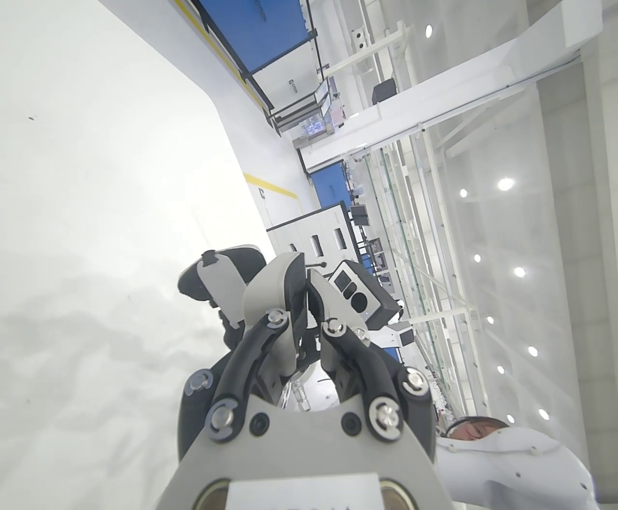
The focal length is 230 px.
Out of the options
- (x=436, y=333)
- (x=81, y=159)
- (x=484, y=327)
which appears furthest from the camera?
(x=436, y=333)

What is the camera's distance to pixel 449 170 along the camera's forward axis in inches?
140.46

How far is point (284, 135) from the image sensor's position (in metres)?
3.594

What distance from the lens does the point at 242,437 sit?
2.24 inches

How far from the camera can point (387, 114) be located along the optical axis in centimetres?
293.9

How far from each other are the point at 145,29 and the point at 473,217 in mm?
4263

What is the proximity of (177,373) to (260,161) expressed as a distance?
248.3 cm

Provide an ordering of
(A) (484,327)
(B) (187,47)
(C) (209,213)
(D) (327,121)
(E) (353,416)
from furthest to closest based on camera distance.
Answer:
1. (A) (484,327)
2. (D) (327,121)
3. (B) (187,47)
4. (C) (209,213)
5. (E) (353,416)

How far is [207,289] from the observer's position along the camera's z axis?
13.6 centimetres

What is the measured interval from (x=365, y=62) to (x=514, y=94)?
7.337ft

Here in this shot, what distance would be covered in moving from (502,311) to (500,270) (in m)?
0.709

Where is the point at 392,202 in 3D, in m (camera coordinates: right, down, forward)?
(1.913, -1.415, 4.682)

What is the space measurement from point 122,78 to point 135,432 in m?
0.445

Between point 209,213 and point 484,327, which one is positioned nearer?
point 209,213

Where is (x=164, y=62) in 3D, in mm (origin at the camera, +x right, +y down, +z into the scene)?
(-260, -387, 397)

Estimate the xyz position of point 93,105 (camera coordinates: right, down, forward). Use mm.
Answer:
(-249, -194, 249)

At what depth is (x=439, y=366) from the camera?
438.9 centimetres

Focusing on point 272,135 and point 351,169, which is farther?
point 351,169

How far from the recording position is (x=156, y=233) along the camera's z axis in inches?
11.46

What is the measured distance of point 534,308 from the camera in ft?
9.319

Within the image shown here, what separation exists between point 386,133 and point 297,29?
160.4 centimetres

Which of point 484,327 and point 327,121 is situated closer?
point 327,121

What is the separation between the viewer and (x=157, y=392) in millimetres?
229
